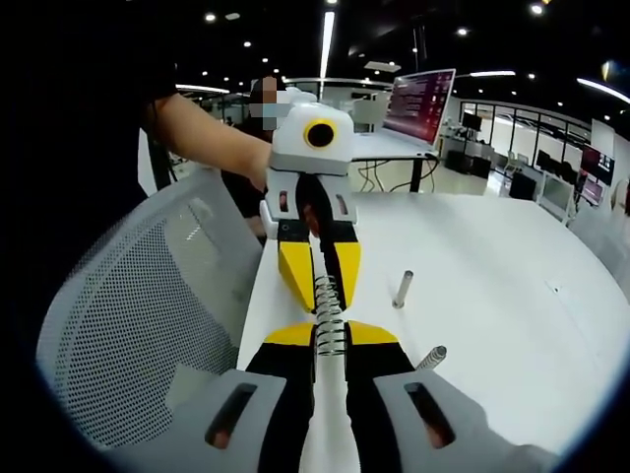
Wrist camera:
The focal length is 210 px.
the spring seen at (x=331, y=325) span across = 0.014 metres
